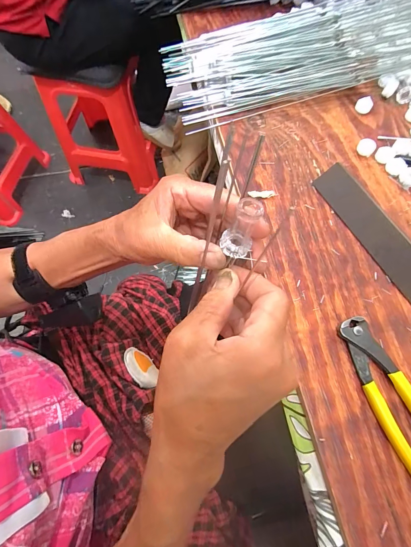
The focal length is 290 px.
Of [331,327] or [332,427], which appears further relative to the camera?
[331,327]

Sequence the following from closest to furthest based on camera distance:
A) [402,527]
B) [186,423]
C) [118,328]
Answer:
[186,423] → [402,527] → [118,328]

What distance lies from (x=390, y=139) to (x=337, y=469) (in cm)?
40.7

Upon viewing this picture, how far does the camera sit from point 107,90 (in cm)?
90.2

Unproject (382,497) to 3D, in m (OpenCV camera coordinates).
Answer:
(0.154, 0.195, 0.254)

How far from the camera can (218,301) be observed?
7.62 inches

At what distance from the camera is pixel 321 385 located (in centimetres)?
28.7

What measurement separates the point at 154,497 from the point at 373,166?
435 millimetres

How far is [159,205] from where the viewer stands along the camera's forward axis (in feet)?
0.757

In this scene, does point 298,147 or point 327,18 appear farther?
point 327,18

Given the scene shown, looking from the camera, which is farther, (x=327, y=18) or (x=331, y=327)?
(x=327, y=18)

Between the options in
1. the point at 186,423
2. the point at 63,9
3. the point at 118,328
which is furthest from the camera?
the point at 63,9

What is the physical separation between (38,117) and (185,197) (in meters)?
1.586

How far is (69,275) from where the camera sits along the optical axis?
0.298m

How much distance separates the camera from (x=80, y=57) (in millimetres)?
799

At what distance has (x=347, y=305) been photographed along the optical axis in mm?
318

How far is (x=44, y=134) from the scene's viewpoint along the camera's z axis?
1.418m

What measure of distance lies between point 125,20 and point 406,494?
1.024 metres

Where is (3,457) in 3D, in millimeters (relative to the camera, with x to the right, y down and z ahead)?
(-149, 136, 215)

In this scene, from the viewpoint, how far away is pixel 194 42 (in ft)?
1.505

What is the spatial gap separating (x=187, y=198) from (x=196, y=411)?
148 mm

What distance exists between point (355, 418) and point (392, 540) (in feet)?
0.303

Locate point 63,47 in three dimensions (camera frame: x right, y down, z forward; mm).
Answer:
(-377, -598, 772)
